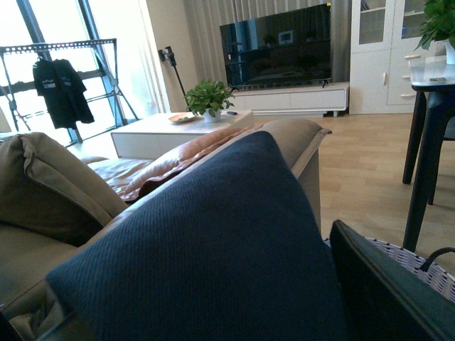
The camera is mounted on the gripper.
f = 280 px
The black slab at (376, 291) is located 43 millimeters from the end effector's fingertips.
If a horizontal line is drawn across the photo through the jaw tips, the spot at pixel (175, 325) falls below it.
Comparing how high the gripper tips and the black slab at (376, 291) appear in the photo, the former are higher.
